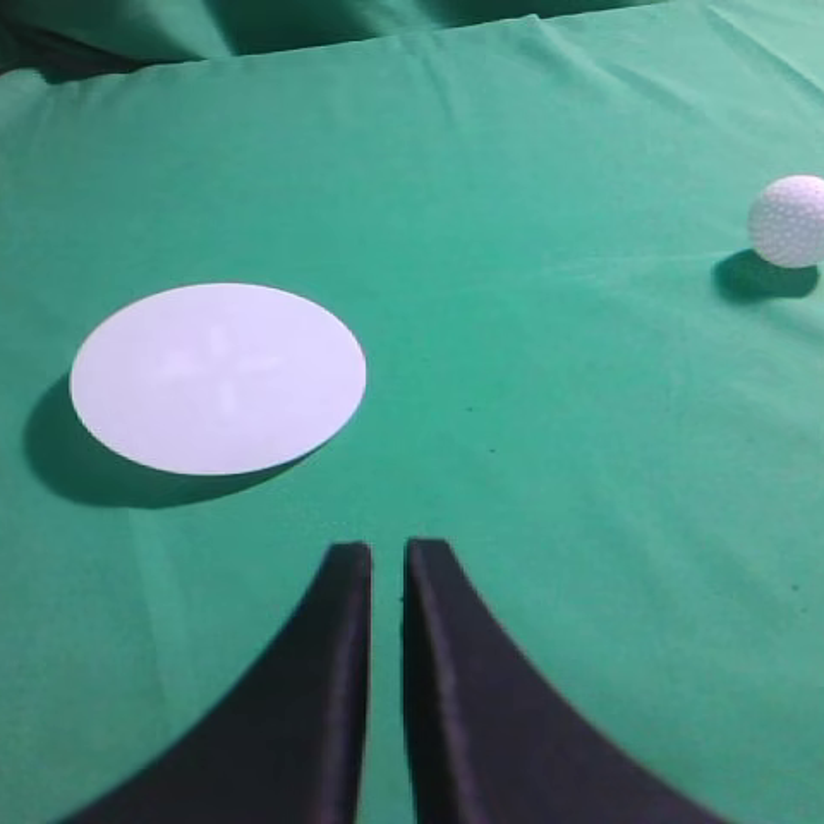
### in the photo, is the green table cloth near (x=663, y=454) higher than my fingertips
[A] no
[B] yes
[B]

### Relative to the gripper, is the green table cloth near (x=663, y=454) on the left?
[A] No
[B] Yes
[A]

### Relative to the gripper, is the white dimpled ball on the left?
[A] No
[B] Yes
[A]

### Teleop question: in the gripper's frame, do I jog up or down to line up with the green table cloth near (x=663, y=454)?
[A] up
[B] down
[B]

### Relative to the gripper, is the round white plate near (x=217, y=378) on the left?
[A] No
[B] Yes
[B]

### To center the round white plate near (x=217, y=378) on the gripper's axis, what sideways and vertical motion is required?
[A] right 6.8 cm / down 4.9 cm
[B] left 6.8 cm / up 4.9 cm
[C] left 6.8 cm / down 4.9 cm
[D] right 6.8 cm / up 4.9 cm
[C]

